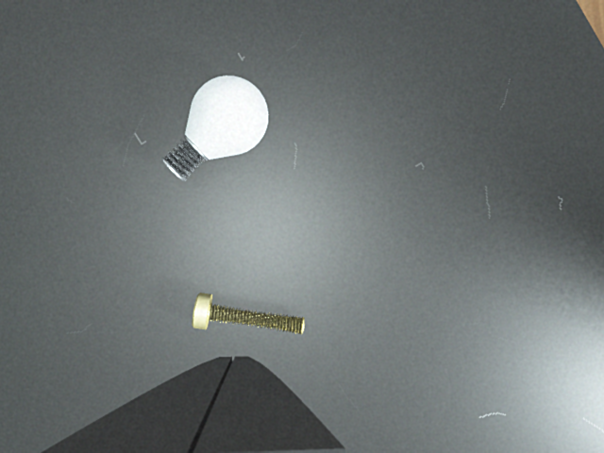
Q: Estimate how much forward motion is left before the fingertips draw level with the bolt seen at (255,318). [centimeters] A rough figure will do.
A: 8 centimeters
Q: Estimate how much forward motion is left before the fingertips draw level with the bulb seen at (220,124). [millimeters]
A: 58 millimeters
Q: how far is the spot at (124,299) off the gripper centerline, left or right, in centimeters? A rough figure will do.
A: 5 centimeters left
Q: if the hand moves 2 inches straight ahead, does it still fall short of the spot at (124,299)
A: Yes
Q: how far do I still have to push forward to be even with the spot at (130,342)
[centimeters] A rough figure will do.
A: 9 centimeters
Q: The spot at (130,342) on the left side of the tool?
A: Yes
